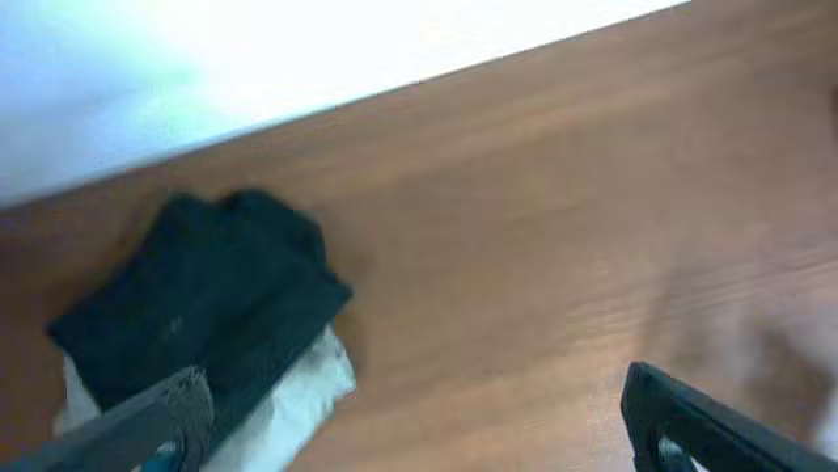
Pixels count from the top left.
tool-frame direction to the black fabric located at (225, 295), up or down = down
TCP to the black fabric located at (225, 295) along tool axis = 32 cm
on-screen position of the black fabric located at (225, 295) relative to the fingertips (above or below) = above
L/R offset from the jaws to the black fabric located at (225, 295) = left by 22 cm
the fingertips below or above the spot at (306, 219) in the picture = below
